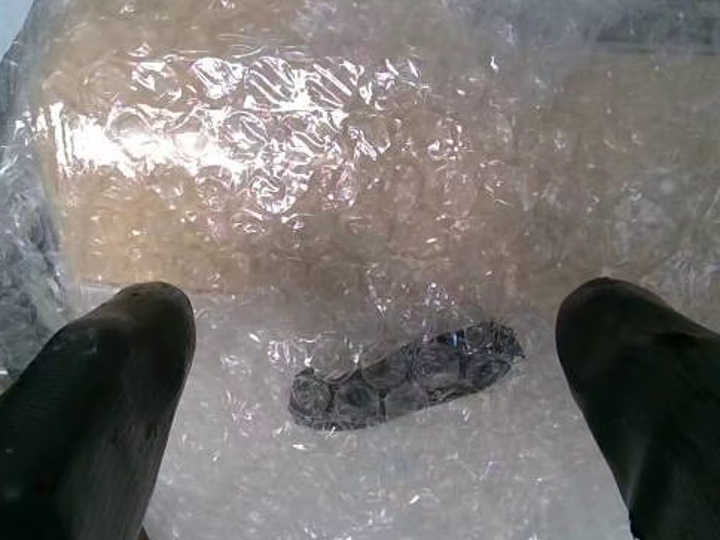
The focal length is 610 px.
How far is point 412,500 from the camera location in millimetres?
161

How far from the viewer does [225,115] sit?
0.110 metres

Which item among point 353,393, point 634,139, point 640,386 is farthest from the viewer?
point 353,393

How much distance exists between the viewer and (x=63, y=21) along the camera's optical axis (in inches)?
4.57

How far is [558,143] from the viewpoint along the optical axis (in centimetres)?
11.0

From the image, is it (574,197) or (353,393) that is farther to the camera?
(353,393)

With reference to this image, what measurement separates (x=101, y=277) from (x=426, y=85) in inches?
3.09

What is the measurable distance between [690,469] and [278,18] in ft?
0.308

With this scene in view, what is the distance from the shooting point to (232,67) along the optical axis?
0.353ft

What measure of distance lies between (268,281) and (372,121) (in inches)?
1.53

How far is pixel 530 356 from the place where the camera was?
0.438 feet

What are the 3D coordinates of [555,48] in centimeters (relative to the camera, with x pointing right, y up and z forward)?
(3.4, 3.9, 10.8)

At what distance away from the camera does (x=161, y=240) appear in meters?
0.122

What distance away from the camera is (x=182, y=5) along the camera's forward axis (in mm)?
112

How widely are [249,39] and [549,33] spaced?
53mm

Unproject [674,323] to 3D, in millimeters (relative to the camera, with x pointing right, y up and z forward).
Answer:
(41, -7, 80)

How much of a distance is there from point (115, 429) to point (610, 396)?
65 millimetres

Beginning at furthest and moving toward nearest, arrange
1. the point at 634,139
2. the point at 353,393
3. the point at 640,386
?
the point at 353,393 → the point at 634,139 → the point at 640,386

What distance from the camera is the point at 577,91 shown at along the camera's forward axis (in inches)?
4.28

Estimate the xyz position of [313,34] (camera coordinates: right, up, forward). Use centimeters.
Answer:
(-0.8, 4.2, 10.8)

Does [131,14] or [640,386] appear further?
[131,14]

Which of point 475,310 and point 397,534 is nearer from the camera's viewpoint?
point 475,310
